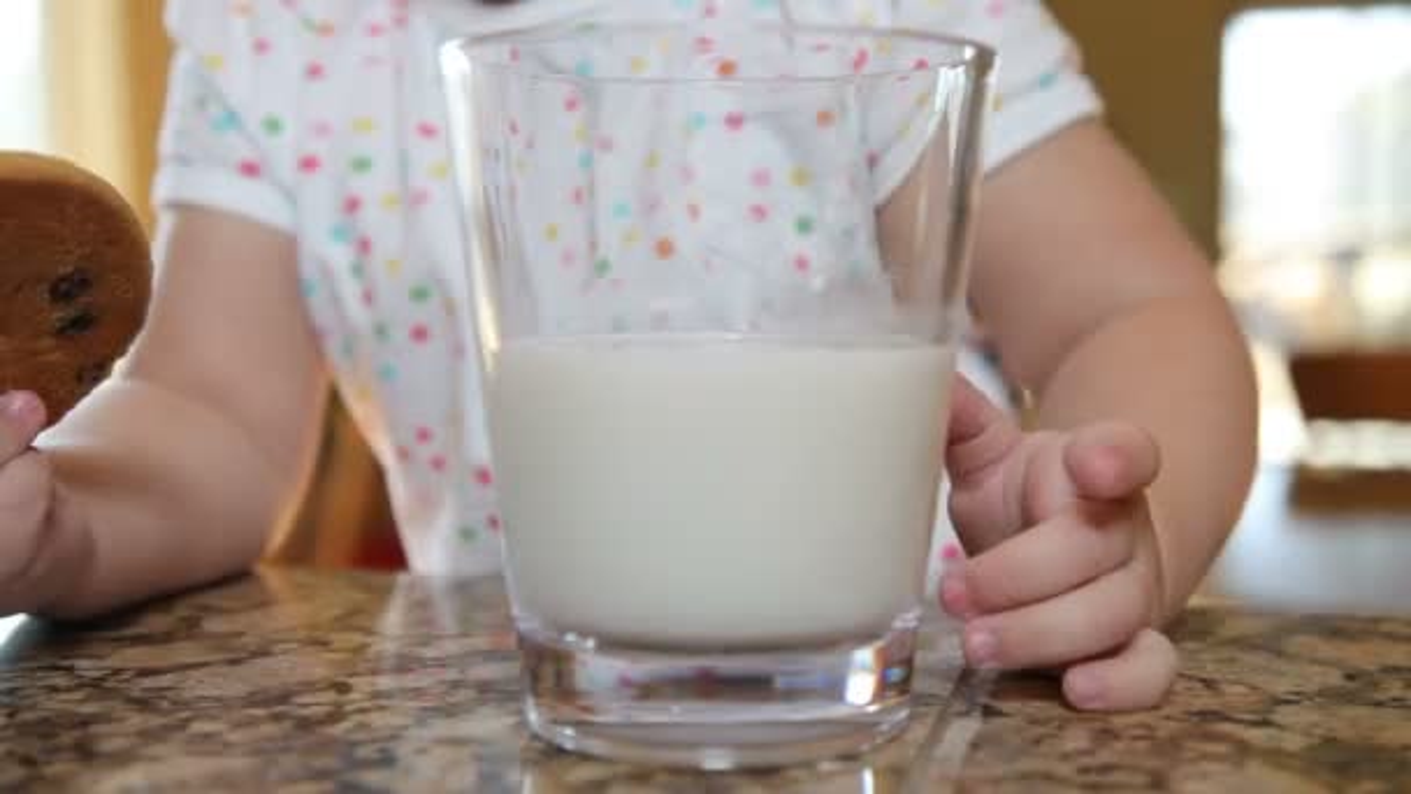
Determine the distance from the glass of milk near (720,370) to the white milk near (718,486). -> 1.8 centimetres.
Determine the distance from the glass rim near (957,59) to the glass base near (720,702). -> 11.1 centimetres.
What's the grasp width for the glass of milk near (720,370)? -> 7.3 centimetres.
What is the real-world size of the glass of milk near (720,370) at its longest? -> 11.6 centimetres.
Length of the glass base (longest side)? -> 5.9 centimetres.
